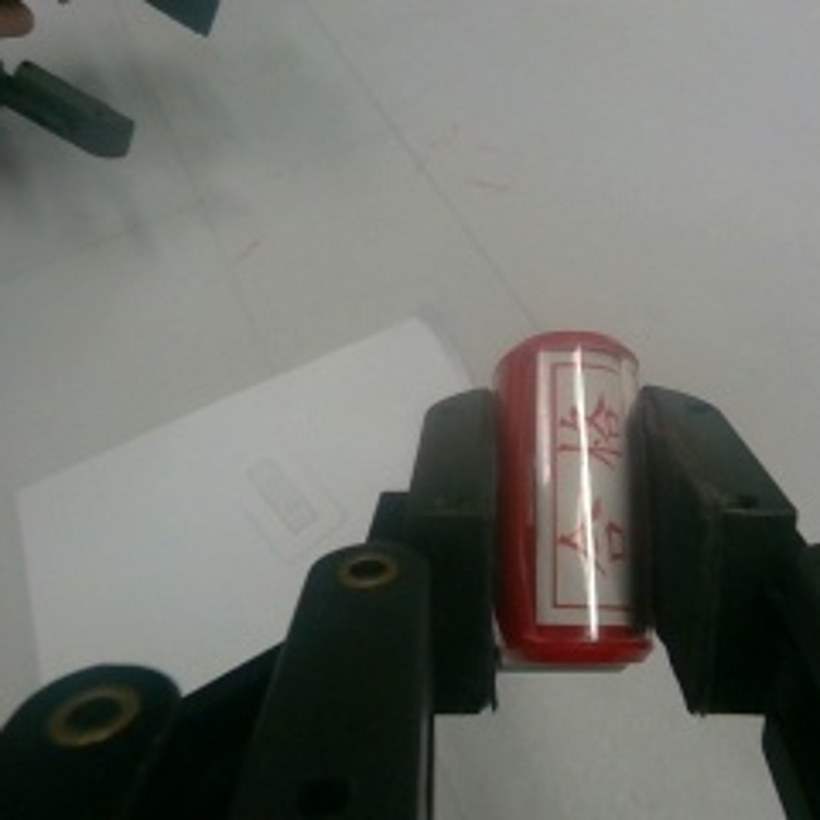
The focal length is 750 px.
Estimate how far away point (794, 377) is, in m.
0.246
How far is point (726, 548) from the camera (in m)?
0.074
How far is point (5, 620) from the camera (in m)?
0.220
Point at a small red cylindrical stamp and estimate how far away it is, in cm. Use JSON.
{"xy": [568, 562], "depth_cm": 9.0}
